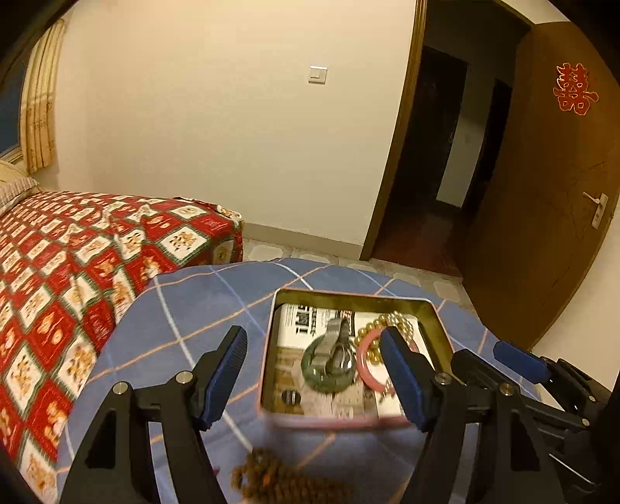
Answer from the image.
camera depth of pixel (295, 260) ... 0.4 m
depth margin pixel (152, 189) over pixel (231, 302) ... 1.1 m
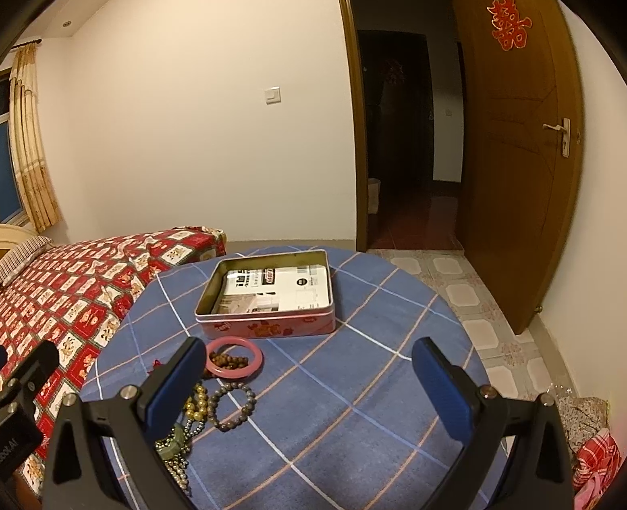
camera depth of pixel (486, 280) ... 1.2 m
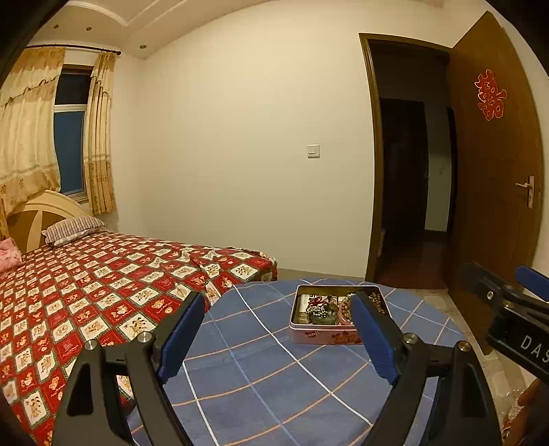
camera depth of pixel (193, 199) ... 1.9 m
